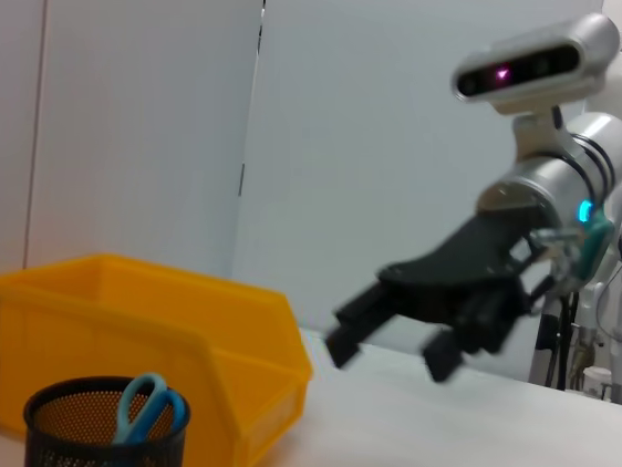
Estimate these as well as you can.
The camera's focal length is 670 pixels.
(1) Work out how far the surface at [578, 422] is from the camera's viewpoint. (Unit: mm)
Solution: 702 millimeters.
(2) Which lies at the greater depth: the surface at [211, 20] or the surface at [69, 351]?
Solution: The surface at [211, 20].
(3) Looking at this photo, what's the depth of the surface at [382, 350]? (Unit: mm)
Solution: 835 millimeters.
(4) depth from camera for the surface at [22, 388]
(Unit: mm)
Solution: 502 millimeters.
